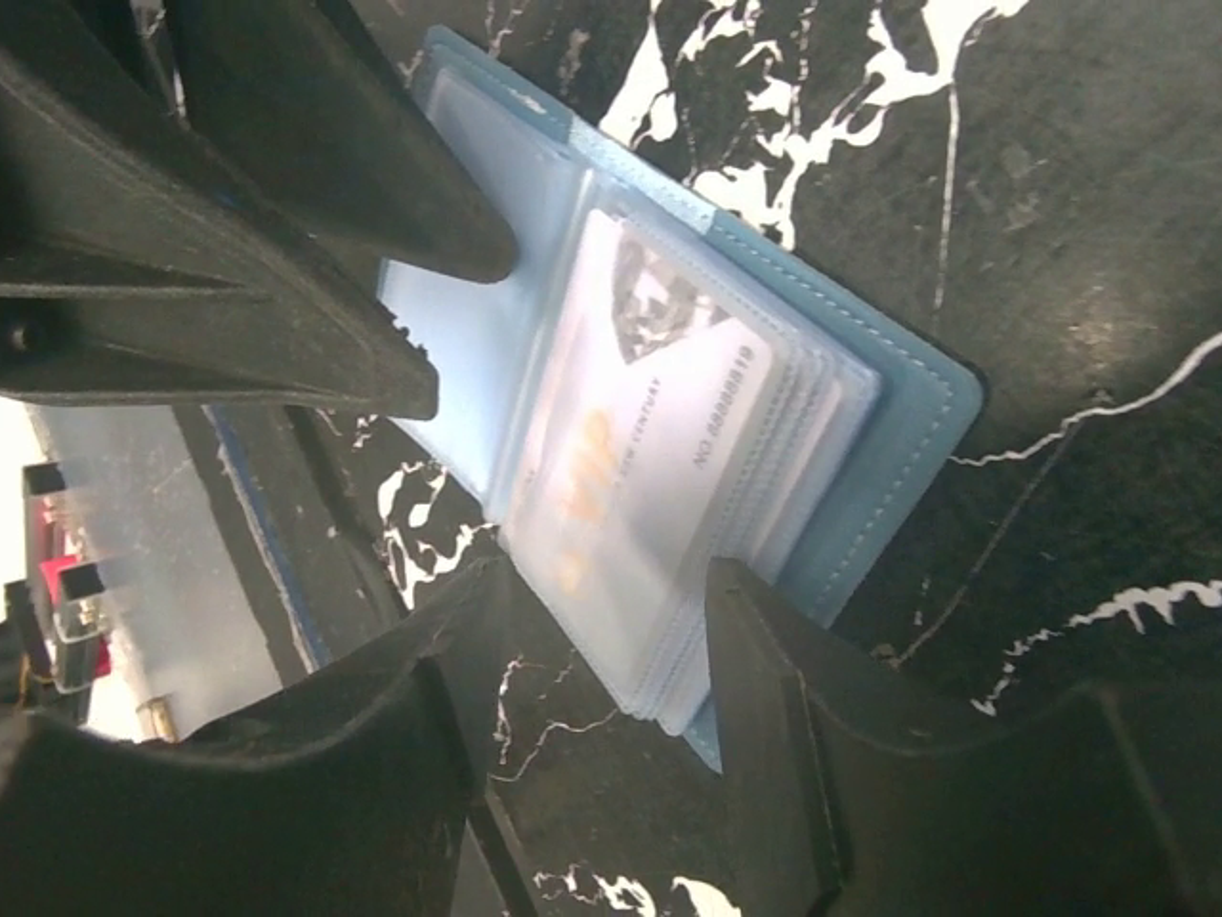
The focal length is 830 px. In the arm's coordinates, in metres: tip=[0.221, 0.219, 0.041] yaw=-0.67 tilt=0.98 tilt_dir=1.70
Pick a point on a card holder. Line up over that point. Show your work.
Card holder: at (663, 316)
Spot straight below the gripper: (670, 549)
Error right in the picture ~ -0.001 m
Error up in the picture ~ 0.045 m
Picture right, in the arm's axes = (cos(yaw), sin(yaw)) = (cos(-0.67), sin(-0.67)) = (0.784, -0.621)
Picture up, in the arm's axes = (-sin(yaw), cos(yaw)) = (0.621, 0.784)
Move = error right * picture right + error up * picture up = -0.001 * (0.784, -0.621) + 0.045 * (0.621, 0.784) = (0.027, 0.036) m
Target = tip + move = (0.221, 0.219) + (0.027, 0.036) = (0.248, 0.255) m
Distance to move = sqrt(0.027**2 + 0.036**2) = 0.045 m
Already lined up (within 0.02 m)? 0.045 >= 0.02, so no
